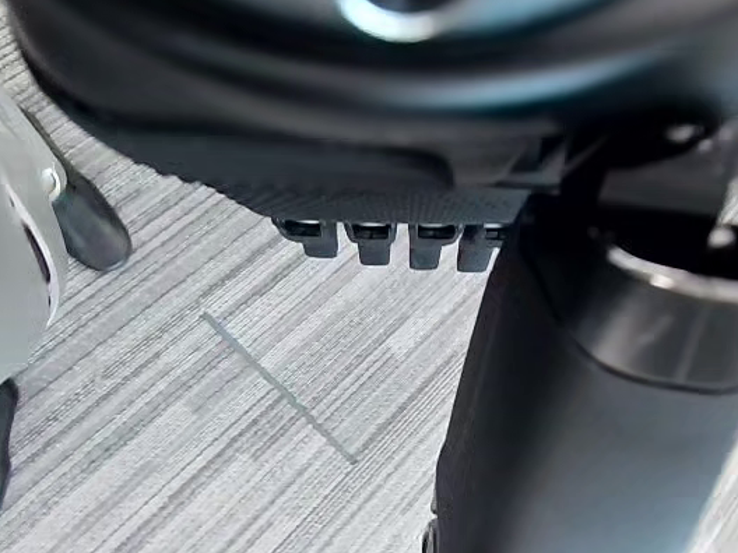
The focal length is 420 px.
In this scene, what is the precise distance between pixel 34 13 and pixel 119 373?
0.588 m

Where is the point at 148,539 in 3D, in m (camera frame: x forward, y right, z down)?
(0.549, -0.294, 0.353)

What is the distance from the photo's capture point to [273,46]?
4.4 cm

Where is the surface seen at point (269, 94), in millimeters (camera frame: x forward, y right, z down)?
(48, -11, -20)

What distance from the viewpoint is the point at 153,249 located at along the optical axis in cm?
55.8

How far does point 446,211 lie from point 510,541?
49 millimetres

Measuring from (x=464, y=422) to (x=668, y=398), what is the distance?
27 mm

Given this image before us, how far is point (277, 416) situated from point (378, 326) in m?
0.199

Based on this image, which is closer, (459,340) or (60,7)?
(60,7)

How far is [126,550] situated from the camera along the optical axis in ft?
1.774

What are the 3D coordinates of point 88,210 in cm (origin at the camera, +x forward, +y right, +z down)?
(51.6, -32.1, -7.4)

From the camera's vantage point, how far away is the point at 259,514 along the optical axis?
0.590 metres

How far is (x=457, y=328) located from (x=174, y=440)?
1.475 ft

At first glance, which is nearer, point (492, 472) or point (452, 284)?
point (492, 472)

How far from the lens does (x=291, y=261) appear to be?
1.986 feet

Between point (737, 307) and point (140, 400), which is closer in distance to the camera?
point (737, 307)

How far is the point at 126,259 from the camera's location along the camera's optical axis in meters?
0.548

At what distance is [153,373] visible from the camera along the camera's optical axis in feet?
1.816

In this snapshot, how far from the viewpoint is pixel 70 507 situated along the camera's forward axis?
525mm

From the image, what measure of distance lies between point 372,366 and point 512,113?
0.618 metres

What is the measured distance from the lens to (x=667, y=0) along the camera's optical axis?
0.116ft
